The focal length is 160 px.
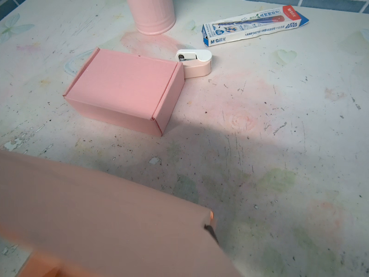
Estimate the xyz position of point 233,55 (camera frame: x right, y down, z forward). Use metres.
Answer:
(0.096, -0.146, 0.296)

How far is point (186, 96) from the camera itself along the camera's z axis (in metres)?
0.270

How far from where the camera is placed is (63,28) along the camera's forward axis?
0.415m

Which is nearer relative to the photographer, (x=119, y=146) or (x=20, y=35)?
(x=119, y=146)

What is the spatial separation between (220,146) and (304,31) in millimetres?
292

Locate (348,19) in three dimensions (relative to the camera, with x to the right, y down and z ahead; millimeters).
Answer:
(330, -226, 299)

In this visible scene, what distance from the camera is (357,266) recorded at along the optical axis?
14.4 centimetres

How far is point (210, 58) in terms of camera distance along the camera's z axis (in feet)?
0.864

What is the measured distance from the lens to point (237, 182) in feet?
0.651

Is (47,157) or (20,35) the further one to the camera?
(20,35)

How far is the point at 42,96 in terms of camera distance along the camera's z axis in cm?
32.0

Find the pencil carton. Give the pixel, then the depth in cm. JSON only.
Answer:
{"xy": [254, 25], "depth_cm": 30.4}

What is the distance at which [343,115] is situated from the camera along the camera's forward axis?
0.708 feet

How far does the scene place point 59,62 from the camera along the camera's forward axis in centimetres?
35.9

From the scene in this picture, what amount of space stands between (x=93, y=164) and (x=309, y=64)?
0.390 meters

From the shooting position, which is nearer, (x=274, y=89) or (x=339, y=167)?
(x=339, y=167)

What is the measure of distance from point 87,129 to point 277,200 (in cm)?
29.9

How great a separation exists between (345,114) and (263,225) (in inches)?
7.91
